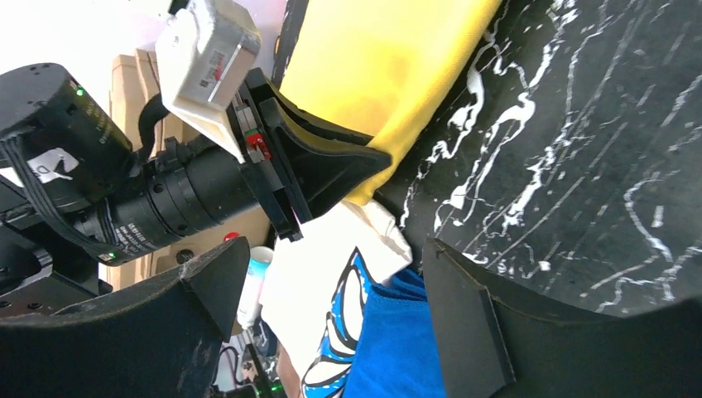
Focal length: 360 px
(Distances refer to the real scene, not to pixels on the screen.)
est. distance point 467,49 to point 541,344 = 223mm
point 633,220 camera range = 186mm
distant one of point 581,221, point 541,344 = point 581,221
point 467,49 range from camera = 237mm
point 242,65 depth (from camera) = 161mm
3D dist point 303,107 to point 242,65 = 278mm
